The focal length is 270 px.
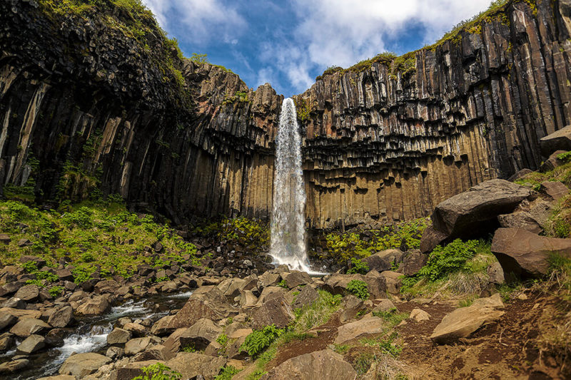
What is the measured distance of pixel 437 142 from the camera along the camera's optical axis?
92.2 feet

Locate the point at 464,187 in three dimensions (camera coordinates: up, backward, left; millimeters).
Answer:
(270, -25875, -16911)

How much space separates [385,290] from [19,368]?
963 cm

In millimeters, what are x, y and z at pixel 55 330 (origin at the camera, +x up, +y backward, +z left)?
(-4369, -8500, 7152)

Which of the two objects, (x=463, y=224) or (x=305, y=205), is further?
(x=305, y=205)

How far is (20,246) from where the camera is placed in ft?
44.7

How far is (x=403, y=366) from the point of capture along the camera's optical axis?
12.2ft

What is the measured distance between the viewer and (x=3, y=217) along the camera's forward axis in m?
14.4

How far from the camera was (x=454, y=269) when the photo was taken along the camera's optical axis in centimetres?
765

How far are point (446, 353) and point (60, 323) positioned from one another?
11085 millimetres

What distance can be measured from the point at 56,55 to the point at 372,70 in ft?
91.8

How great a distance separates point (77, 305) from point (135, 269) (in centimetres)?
561

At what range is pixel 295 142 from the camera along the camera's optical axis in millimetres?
33500

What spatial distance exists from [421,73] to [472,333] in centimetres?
3073

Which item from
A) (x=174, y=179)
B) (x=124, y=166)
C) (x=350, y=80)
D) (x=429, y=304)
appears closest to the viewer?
(x=429, y=304)

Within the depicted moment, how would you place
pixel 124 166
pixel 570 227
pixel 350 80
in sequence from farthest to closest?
pixel 350 80, pixel 124 166, pixel 570 227

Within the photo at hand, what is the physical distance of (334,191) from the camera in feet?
111

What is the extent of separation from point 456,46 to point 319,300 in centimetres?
2932

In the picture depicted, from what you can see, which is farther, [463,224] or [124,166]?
[124,166]

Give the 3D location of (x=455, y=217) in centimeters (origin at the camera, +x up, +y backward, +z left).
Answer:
(-82, -823, -512)

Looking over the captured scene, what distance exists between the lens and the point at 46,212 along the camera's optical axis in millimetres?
16703

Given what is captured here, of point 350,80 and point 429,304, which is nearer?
point 429,304

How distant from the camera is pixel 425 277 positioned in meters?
8.34
